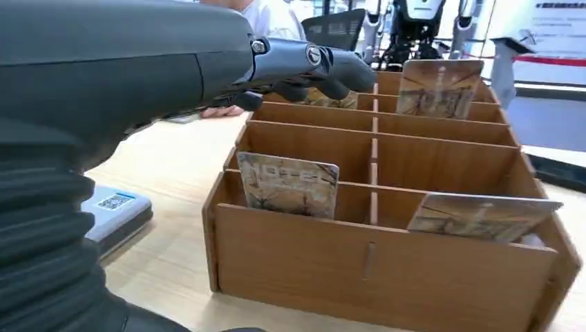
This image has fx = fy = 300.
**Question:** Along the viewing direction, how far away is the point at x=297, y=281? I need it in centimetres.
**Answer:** 17.6 centimetres.

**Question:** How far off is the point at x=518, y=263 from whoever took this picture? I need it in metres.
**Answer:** 0.146 metres.

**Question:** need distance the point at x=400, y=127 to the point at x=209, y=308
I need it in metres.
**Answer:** 0.179 metres.

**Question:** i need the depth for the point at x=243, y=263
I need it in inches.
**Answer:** 7.0 inches.

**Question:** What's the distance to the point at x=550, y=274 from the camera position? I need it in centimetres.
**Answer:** 14.6 centimetres.

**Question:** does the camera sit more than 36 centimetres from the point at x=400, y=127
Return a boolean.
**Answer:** False

